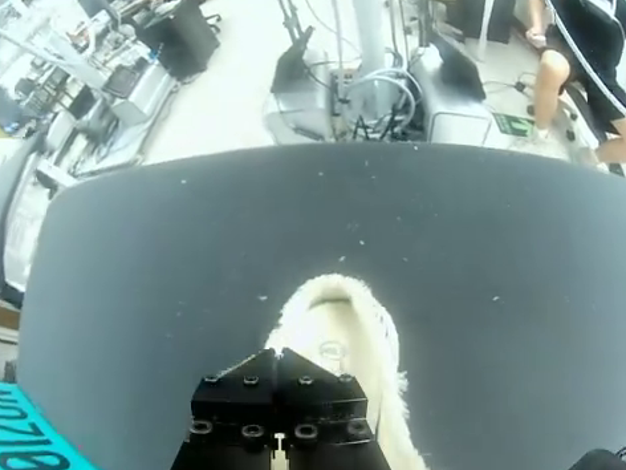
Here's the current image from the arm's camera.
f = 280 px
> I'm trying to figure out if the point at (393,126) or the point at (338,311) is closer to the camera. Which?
the point at (338,311)
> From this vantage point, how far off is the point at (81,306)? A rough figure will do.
10 inches
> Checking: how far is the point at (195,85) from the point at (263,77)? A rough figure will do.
22 inches
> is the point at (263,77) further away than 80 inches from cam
no
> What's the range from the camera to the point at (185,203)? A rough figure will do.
10 inches
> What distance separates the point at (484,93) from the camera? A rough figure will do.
28 inches
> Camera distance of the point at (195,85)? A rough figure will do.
65 inches
